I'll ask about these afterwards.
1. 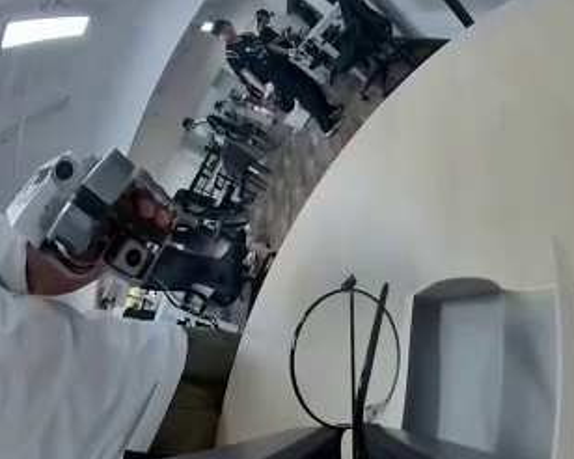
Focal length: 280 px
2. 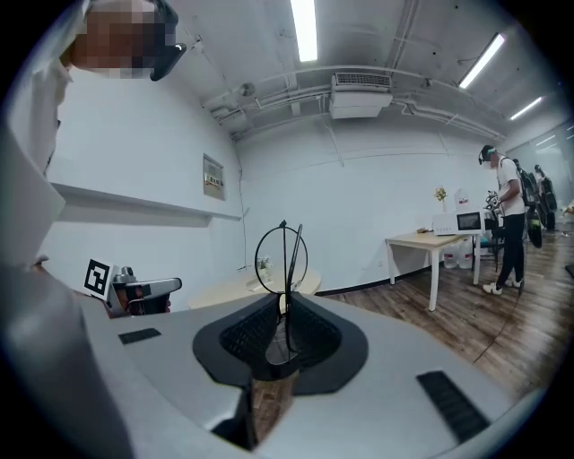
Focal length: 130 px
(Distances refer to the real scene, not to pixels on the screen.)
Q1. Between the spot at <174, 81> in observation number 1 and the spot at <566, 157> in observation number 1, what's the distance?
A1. About 473.0 centimetres.

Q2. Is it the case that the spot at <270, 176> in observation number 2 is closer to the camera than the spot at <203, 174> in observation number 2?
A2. No.

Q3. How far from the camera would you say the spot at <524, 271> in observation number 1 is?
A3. About 11.7 centimetres.

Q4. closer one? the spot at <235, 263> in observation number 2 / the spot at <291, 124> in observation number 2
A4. The spot at <235, 263> in observation number 2.

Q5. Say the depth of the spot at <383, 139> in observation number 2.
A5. About 193.4 centimetres.

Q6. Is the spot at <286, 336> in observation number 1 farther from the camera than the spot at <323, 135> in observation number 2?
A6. No.

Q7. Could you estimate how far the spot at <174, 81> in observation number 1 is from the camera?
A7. About 397.8 centimetres.

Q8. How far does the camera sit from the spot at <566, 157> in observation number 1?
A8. About 12.1 centimetres.

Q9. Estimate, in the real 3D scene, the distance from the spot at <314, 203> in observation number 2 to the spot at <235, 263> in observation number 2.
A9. About 151.1 centimetres.

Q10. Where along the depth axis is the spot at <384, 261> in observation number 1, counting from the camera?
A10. About 23.0 centimetres.

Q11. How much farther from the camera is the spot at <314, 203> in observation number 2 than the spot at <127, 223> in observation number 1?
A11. 186.3 centimetres.

